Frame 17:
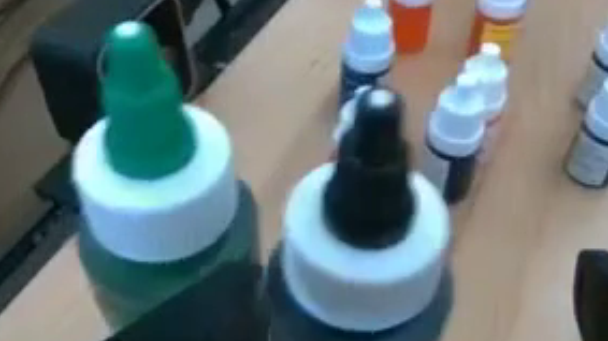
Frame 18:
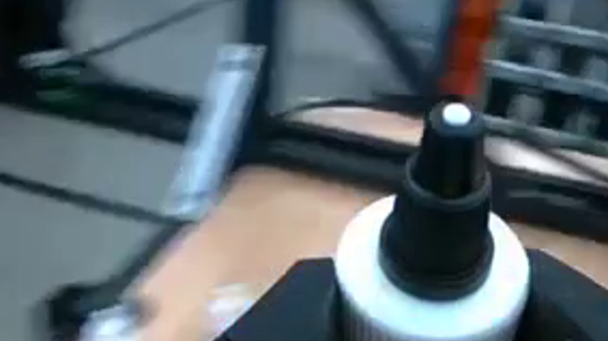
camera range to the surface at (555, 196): 0.577 metres
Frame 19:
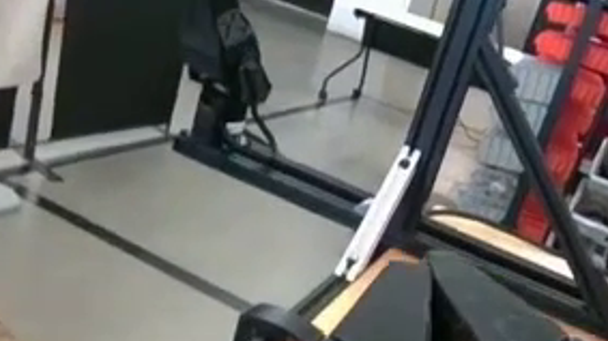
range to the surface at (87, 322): 1.825 metres
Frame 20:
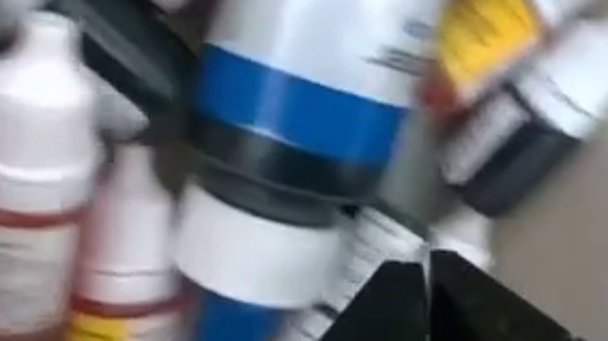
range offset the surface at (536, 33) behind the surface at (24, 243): 0.022 metres
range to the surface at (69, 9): 0.098 metres
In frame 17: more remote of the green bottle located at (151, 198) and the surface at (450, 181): The surface at (450, 181)
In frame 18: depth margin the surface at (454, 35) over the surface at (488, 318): 2.349 metres
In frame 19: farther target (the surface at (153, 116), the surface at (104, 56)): The surface at (153, 116)
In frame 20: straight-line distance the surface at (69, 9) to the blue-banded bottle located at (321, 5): 0.035 metres
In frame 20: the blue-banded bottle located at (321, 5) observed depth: 0.095 metres
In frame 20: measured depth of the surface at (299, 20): 0.095 metres
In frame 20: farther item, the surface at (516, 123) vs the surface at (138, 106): The surface at (516, 123)
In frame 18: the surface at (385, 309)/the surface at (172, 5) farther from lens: The surface at (172, 5)
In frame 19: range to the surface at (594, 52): 2.323 metres
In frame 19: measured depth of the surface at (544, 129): 2.484 metres
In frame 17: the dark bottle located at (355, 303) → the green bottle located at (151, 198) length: 0.037 metres
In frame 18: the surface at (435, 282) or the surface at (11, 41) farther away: The surface at (11, 41)
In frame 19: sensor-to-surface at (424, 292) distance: 0.087 metres
